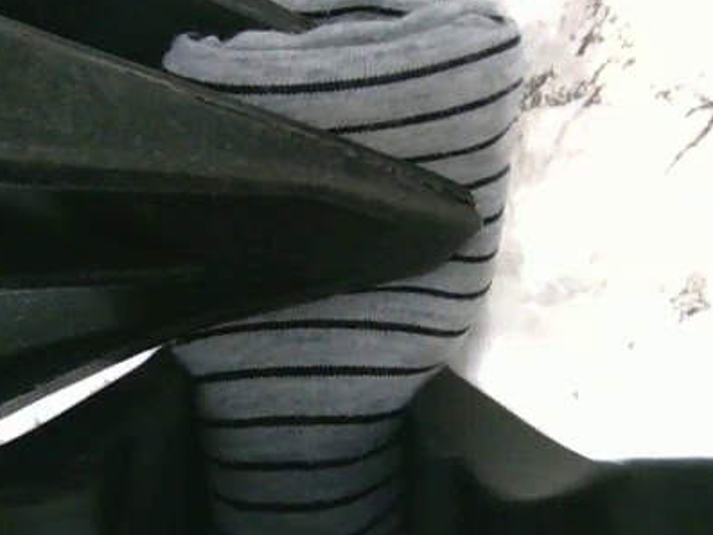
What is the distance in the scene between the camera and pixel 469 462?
0.072 m

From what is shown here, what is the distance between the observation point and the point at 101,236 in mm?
85

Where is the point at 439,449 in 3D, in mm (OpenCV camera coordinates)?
(9, 20, 79)

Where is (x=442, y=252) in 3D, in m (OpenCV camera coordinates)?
(0.012, -0.002, 0.099)

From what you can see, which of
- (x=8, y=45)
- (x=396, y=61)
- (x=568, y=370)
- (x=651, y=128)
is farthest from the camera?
(x=568, y=370)

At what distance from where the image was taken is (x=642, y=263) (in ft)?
0.450

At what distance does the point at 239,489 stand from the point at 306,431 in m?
0.012

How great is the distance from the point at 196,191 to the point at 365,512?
5.6 cm

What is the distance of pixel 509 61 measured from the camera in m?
0.095

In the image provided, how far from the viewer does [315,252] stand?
0.094 m

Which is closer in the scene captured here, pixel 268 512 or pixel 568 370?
pixel 268 512

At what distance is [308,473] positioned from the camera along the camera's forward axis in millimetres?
100

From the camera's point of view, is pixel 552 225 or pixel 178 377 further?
pixel 552 225

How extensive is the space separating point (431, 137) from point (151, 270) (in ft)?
0.132

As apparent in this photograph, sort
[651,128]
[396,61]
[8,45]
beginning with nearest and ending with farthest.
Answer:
[8,45] → [396,61] → [651,128]

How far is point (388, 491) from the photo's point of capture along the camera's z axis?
6.5cm

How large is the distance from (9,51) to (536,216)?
0.323 feet

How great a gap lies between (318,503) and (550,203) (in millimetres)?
71

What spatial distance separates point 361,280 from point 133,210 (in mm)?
33

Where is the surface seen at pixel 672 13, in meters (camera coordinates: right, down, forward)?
(0.052, -0.042, 0.115)

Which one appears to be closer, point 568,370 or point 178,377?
point 178,377

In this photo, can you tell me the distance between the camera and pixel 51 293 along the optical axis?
0.295ft

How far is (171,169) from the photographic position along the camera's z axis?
0.227 feet
